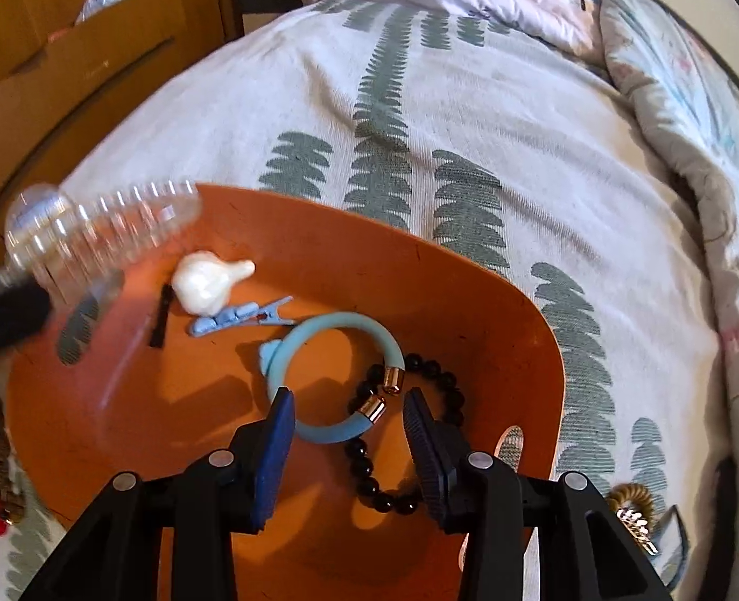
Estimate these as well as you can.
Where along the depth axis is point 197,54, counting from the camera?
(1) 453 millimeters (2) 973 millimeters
2
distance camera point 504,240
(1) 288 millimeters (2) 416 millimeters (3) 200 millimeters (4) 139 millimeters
3
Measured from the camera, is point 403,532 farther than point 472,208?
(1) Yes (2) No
2
